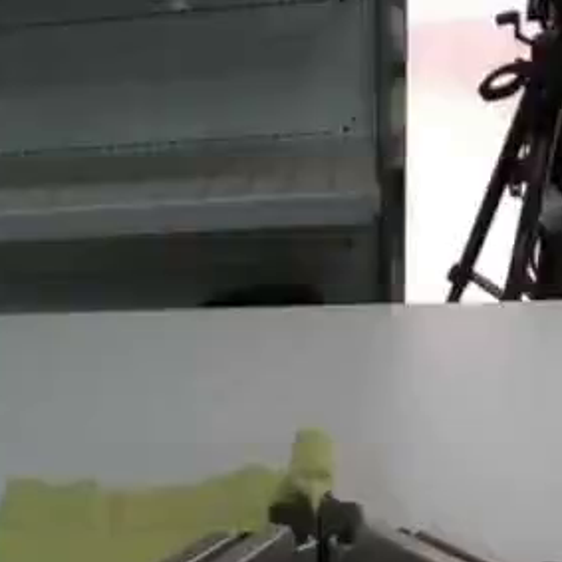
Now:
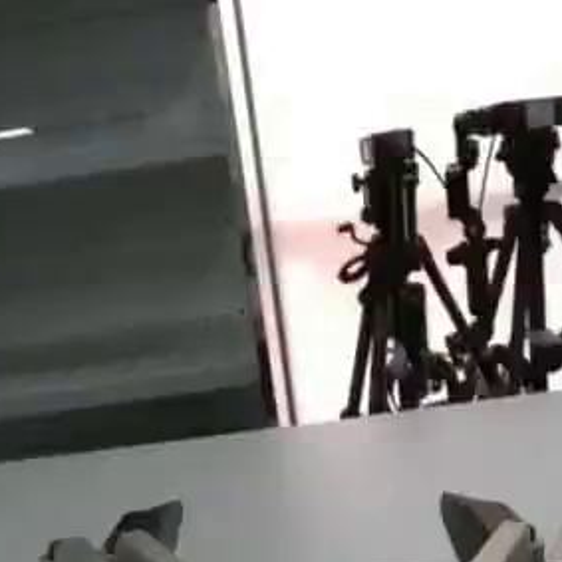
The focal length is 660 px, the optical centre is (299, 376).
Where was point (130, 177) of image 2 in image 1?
out of view
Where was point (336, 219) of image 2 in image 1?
[484, 10]
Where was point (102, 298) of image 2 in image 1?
[174, 95]
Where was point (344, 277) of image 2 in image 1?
[487, 92]
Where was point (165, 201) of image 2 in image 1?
out of view
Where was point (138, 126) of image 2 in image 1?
out of view
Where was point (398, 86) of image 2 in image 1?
out of view
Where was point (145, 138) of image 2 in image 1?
out of view
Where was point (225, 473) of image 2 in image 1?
[418, 385]
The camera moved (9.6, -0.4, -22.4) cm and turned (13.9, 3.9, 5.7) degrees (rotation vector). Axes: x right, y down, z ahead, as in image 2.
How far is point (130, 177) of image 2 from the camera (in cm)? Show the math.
In image 1: out of view, so can't triangulate
Estimated depth ≈ 133.4 cm
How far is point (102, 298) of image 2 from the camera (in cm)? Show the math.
In image 1: (174, 95)
Lens distortion: small
Without the rotation = (174, 95) rotated by (-13.9, -3.9, -5.7) degrees = (118, 281)
Shift in y = 281 - 298 = -17 px
Pixels from centre = 281 - 376 = -95 px
Depth = (focal length * move down - pixels from centre * move ahead) / shift = (660 * (-0.4) - (-95) * (-22.4)) / (-17) = (-264 - 2128) / (-17) = -2392 / (-17) = 140.7 cm
